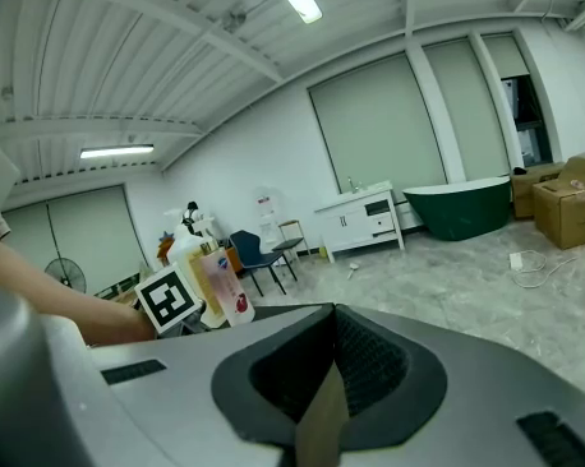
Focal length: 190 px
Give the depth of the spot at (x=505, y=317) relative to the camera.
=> Approximately 25.9 in.
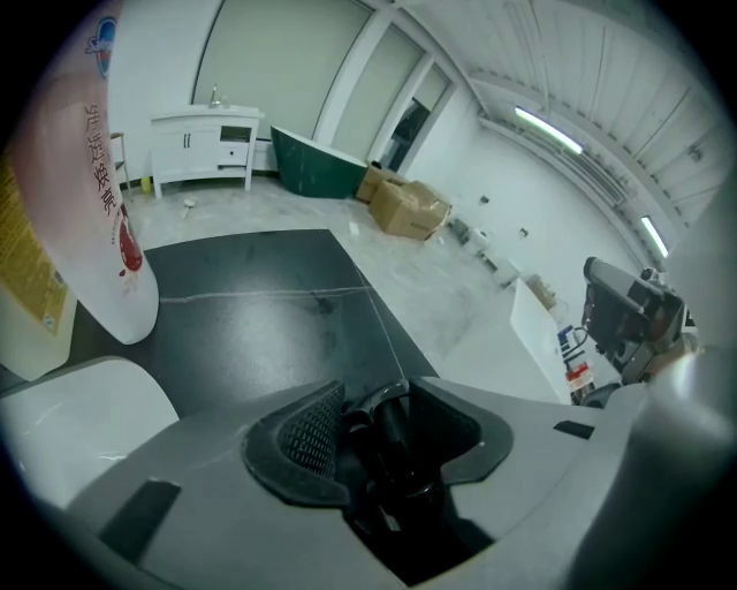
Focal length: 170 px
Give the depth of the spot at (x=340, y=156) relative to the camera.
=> Approximately 70.5 in.
